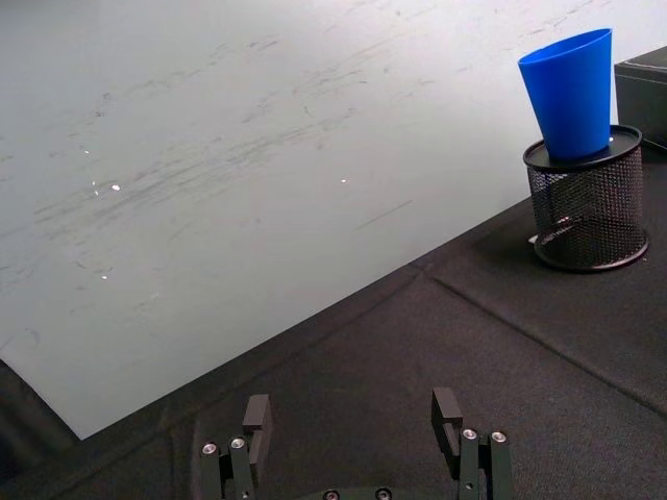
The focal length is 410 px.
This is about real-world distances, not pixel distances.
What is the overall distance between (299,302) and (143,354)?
0.282 m

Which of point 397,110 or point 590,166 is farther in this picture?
point 397,110

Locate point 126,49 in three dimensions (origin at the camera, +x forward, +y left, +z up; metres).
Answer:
(0.556, 0.285, 0.266)

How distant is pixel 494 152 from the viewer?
0.781 meters

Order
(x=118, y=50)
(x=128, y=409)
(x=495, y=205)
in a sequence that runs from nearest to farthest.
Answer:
1. (x=118, y=50)
2. (x=128, y=409)
3. (x=495, y=205)

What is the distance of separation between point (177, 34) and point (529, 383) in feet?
1.965

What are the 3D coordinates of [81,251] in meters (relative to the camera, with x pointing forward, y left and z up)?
(0.620, 0.386, -0.012)

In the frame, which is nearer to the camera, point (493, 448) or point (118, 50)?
point (493, 448)

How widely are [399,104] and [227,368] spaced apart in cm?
50.4

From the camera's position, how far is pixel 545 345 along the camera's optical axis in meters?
0.297

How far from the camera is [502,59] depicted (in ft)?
2.375

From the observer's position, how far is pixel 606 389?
25.0 cm

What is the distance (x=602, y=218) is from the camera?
321mm

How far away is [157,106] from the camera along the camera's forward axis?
589mm

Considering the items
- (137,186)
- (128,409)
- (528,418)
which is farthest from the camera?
(128,409)

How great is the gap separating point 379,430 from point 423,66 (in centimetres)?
59.7

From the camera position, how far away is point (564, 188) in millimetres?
327

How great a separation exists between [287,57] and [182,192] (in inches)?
10.24

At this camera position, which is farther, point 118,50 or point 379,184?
point 379,184

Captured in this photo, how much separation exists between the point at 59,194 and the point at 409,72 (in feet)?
1.871

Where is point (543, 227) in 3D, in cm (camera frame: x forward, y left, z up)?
(36.8, -18.7, 1.4)

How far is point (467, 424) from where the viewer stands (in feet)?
0.867

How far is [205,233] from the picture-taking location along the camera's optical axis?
667 mm
